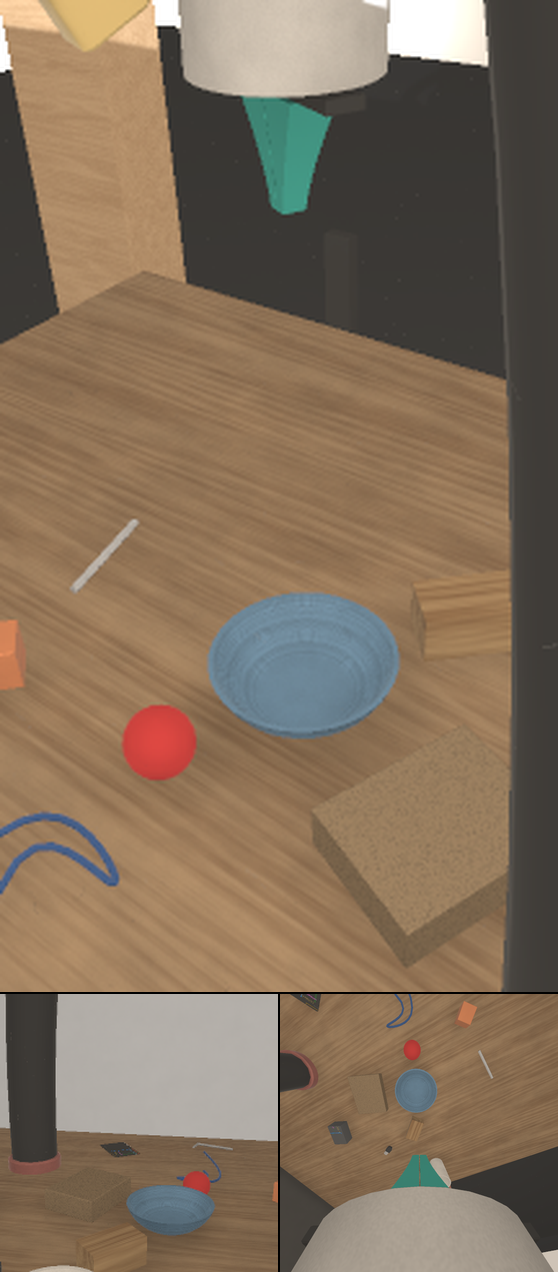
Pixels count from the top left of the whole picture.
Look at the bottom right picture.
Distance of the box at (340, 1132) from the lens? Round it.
37 cm or so.
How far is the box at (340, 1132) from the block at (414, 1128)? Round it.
About 22 cm.
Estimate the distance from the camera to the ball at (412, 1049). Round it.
Maybe 28 cm.
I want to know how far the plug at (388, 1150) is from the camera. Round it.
It's about 43 cm away.
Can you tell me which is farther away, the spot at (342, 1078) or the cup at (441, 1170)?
My answer is the cup at (441, 1170).
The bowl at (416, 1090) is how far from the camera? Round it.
It's 35 cm away.
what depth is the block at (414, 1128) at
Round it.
Maybe 37 cm.
